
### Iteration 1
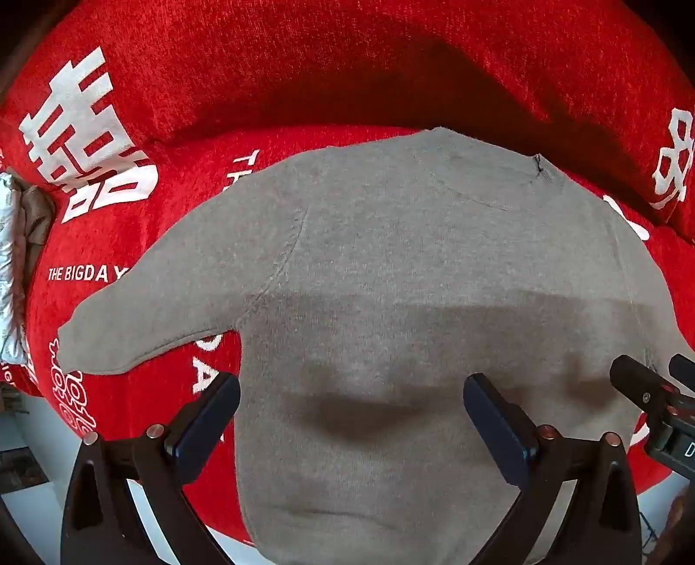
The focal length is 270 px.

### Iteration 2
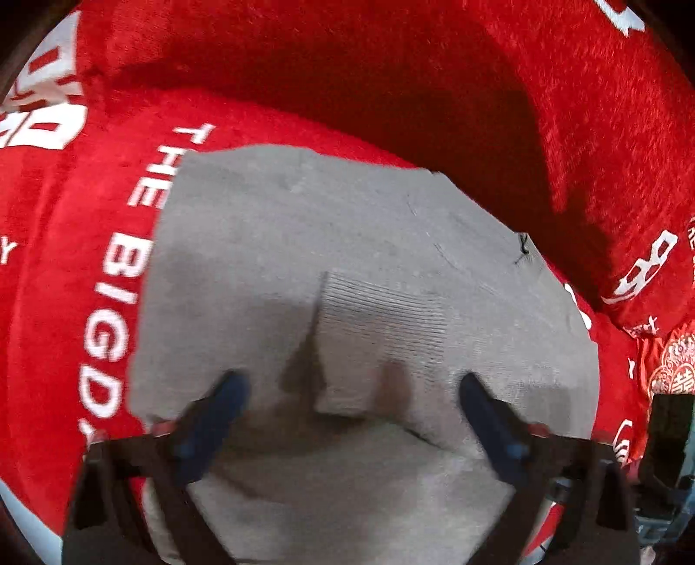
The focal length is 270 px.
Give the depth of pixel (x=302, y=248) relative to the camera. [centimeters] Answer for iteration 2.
Its depth is about 17.6 cm.

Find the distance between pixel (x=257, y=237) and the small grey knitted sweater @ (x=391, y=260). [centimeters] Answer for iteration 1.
It's about 11.8 cm.

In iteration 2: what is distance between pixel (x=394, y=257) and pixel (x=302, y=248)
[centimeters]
They're about 7.0 cm apart.

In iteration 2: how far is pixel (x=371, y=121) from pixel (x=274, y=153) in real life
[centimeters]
Around 10.2 cm.

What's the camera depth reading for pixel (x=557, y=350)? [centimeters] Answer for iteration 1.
Looks like 15.5 cm.

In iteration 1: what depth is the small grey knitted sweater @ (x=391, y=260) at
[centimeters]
19.8 cm or so.

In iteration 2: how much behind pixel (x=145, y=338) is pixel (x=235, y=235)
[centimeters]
Estimated 3.4 cm.

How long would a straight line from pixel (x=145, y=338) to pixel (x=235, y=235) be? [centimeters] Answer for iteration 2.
Somewhere around 8.9 cm.

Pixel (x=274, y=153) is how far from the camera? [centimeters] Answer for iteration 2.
Roughly 18.2 cm.

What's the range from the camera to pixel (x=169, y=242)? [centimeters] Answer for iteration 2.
The camera is 14.3 cm from pixel (x=169, y=242).

